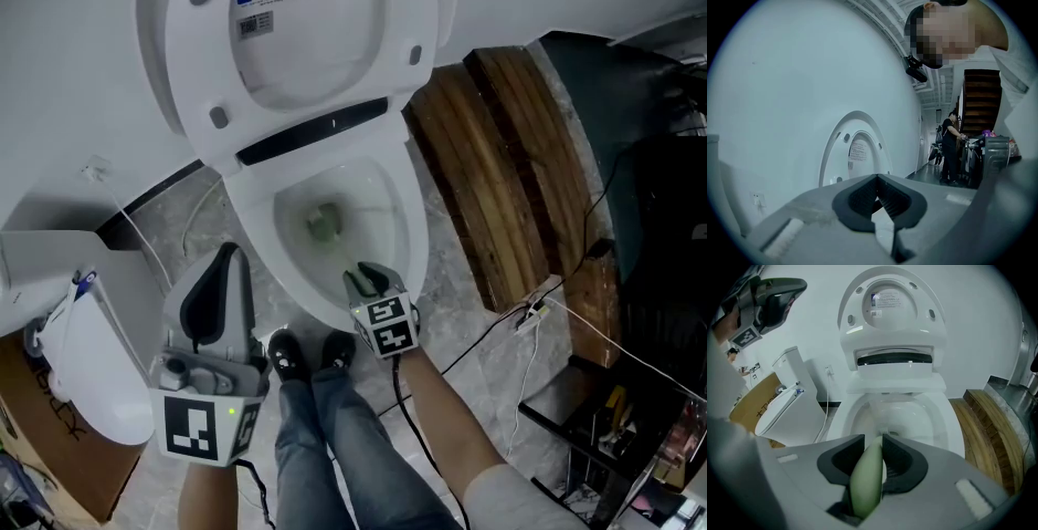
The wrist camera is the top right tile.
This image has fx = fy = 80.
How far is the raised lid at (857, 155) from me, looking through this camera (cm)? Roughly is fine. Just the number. 40
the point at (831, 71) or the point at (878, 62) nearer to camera point at (831, 71)
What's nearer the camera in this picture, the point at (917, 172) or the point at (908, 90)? point at (908, 90)
